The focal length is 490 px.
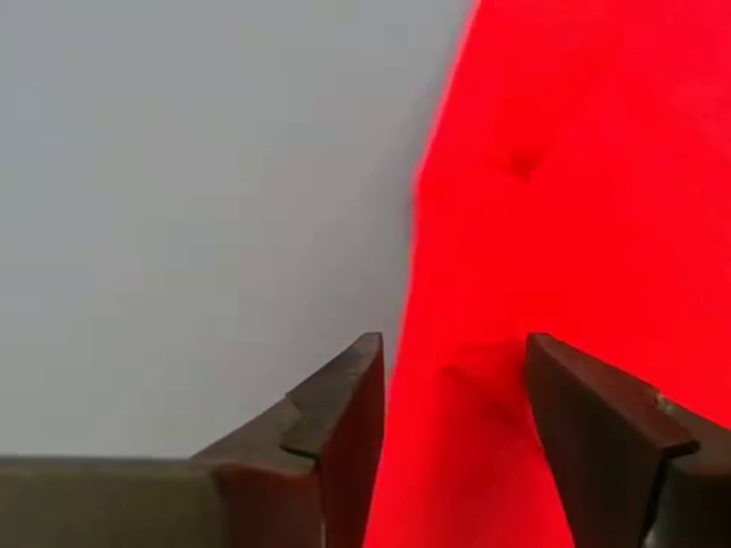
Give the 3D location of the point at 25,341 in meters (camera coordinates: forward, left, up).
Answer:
(0.156, 0.101, -0.020)

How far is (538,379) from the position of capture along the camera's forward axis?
10.0 centimetres

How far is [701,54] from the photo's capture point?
15.7 cm

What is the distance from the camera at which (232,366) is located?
152mm

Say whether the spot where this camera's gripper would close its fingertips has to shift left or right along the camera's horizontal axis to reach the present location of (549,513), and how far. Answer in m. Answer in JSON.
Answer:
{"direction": "right", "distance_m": 0.030}

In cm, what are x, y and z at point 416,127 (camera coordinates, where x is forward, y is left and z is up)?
(16.6, -1.7, 4.9)

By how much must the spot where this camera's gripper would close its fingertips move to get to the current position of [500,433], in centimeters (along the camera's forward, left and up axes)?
(2.8, -1.7, -2.5)

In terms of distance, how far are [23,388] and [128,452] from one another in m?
0.04

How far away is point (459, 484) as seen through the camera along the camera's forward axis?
135 millimetres

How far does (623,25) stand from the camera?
161 millimetres

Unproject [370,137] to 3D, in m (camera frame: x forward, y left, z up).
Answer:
(0.166, -0.002, 0.045)

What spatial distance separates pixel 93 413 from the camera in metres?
0.15

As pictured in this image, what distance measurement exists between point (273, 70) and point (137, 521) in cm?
16.0

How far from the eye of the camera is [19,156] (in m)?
0.17

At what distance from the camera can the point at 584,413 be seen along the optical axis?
0.08 metres

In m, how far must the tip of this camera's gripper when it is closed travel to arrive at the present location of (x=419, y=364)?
0.04

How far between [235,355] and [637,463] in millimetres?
118

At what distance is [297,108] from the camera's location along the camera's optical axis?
168mm

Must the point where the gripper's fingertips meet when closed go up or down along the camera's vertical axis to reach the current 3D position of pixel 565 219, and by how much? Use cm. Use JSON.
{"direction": "up", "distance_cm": 3.7}

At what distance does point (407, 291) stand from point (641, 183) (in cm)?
8.3

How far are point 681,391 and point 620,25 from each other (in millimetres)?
123

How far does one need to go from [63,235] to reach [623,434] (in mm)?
166
